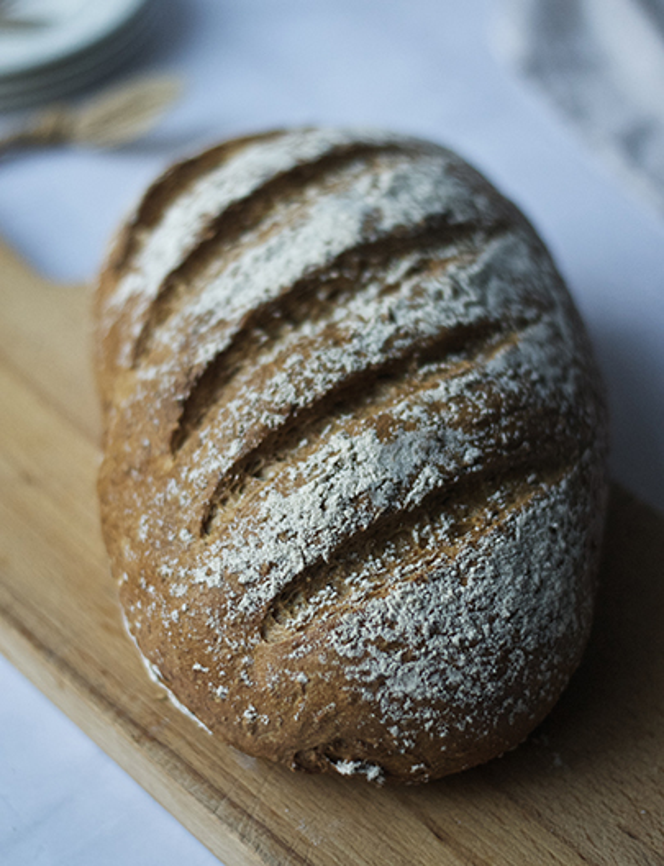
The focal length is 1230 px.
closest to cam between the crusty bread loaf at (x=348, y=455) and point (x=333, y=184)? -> The crusty bread loaf at (x=348, y=455).
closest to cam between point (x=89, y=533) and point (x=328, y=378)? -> Point (x=328, y=378).
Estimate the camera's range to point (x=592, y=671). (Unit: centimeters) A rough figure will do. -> About 41 cm.
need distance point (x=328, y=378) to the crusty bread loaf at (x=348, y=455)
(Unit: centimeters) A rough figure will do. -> About 3 cm.
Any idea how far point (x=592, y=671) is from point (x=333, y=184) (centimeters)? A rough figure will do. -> About 20 cm.
